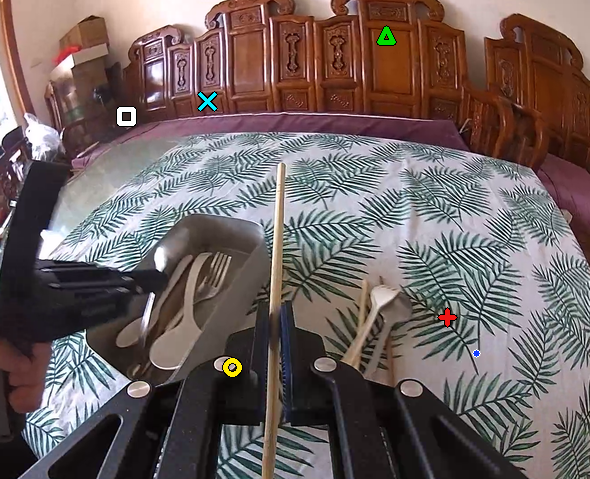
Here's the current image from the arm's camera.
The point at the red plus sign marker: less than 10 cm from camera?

Nope.

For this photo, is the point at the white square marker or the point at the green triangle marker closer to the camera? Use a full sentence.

The nearer to the camera, of the point at the white square marker and the point at the green triangle marker, is the point at the green triangle marker.

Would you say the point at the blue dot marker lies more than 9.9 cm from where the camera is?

Yep.

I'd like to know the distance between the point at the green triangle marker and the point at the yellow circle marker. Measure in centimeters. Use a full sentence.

distance from the point at the green triangle marker to the point at the yellow circle marker is roughly 134.7 cm

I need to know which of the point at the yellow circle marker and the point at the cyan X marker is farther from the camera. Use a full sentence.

Of the point at the yellow circle marker and the point at the cyan X marker, the more remote from the camera is the point at the cyan X marker.

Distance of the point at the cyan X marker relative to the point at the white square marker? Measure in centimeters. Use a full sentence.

A straight line from the point at the white square marker to the point at the cyan X marker would be 75.9 cm long.

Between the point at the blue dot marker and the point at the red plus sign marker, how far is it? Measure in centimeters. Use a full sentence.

The distance from the point at the red plus sign marker to the point at the blue dot marker is 5.2 cm.

